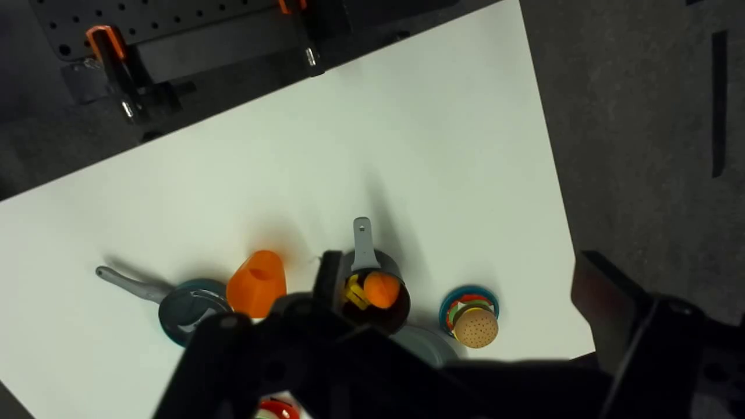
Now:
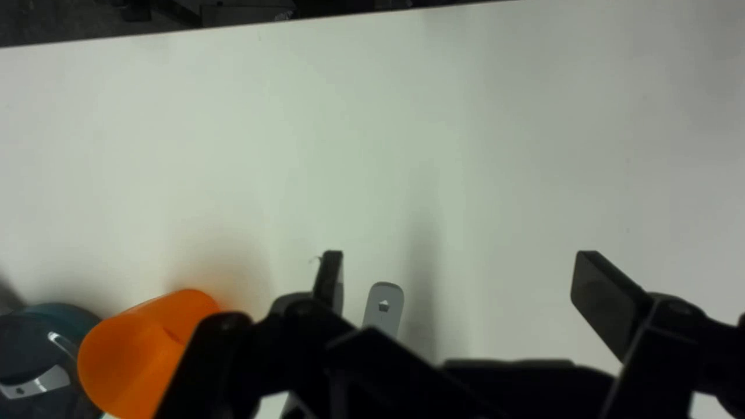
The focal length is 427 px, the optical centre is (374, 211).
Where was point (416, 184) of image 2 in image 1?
[363, 161]
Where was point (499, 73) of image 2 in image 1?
[390, 91]
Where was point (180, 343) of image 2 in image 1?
[266, 280]
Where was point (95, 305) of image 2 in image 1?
[215, 275]
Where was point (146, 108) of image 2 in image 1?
[206, 163]
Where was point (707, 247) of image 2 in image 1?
[526, 149]
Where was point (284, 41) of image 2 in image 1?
[270, 106]
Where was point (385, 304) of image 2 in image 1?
[362, 227]
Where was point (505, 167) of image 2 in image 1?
[408, 138]
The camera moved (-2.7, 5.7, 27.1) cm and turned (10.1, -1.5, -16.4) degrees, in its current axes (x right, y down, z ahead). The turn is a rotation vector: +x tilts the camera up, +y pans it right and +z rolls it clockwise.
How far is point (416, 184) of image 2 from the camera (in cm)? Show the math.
In image 1: (363, 161)
Lens distortion: small
Corrected for the turn = (363, 161) rotated by (-10.1, 1.5, 16.4) degrees = (378, 236)
Shift in y = 236 − 184 = 52 px
Pixels from centre = 236 − 211 = 25 px
Depth = (focal length × move down − pixels from centre × move ahead) / shift = (427 × 5.7 − 25 × 27.1) / 52 = (2433.9 − 677.5) / 52 = 1756.4 / 52 = 33.8 cm
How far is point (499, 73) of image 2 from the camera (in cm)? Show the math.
In image 1: (390, 91)
Lens distortion: small
Corrected for the turn = (390, 91) rotated by (-10.1, 1.5, 16.4) degrees = (422, 179)
Shift in y = 179 − 73 = 106 px
Pixels from centre = 179 − 211 = -32 px
Depth = (focal length × move down − pixels from centre × move ahead) / shift = (427 × 5.7 − (-32) × 27.1) / 106 = (2433.9 − (-867.2)) / 106 = 3301.1 / 106 = 31.1 cm
